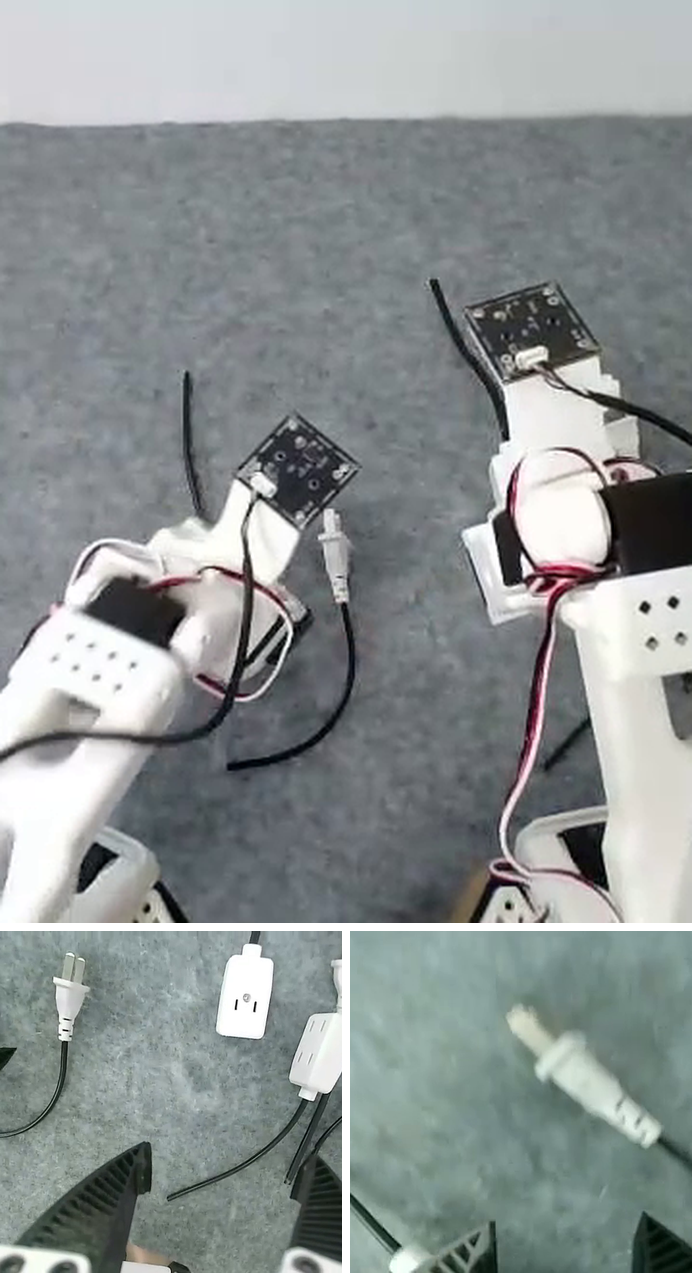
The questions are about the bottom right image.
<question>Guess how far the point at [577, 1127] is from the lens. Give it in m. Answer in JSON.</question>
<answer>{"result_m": 0.160}</answer>
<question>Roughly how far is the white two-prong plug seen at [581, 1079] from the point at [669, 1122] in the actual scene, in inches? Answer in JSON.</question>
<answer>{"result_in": 1.3}</answer>
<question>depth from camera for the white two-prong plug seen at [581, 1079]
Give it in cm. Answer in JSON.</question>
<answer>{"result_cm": 14.4}</answer>
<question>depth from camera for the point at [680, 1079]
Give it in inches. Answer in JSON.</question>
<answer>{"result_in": 6.2}</answer>
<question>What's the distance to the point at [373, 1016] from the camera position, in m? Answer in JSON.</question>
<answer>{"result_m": 0.178}</answer>
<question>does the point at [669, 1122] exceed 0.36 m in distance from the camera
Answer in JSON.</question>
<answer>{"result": false}</answer>
